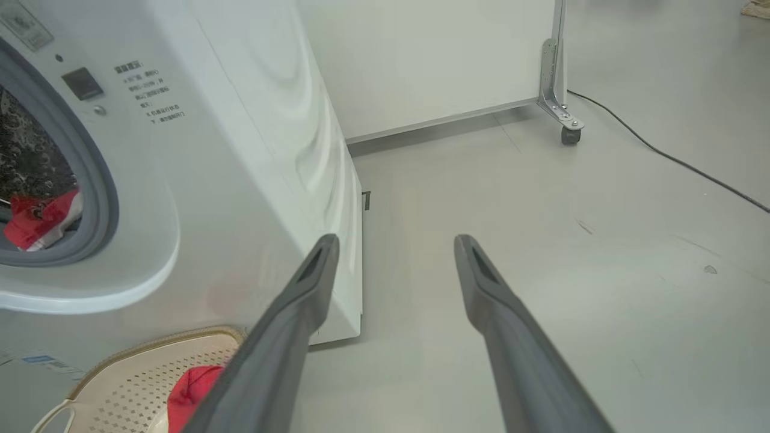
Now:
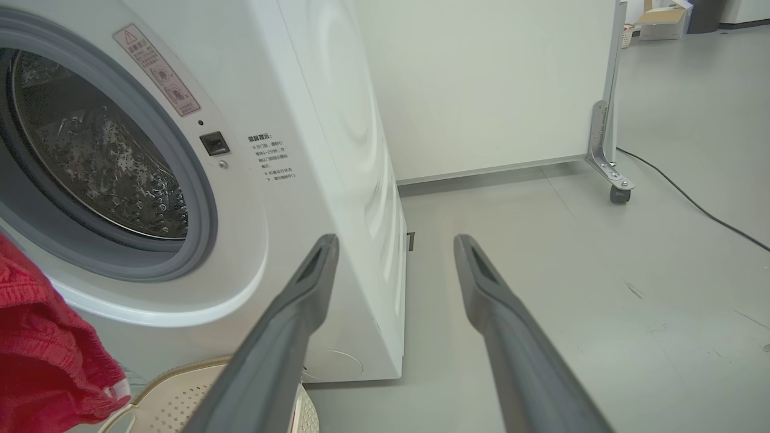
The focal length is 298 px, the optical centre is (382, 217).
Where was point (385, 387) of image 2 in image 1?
[344, 347]
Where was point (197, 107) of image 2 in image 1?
[49, 37]
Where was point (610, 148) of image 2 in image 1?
[561, 90]
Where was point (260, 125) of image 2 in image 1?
[129, 53]
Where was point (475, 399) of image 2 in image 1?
[435, 346]
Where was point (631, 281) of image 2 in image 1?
[581, 217]
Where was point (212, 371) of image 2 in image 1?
[158, 354]
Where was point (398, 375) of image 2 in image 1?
[357, 333]
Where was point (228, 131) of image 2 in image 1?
[94, 66]
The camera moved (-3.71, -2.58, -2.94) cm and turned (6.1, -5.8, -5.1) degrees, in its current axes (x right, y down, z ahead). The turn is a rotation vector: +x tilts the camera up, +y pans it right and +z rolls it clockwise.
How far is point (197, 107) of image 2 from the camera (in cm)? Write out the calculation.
In image 1: (49, 37)
Lens distortion: too large to triangulate
Estimated depth ≈ 24.3 cm
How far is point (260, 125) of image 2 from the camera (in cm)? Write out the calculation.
In image 1: (129, 53)
Lens distortion: too large to triangulate
Estimated depth ≈ 23.4 cm
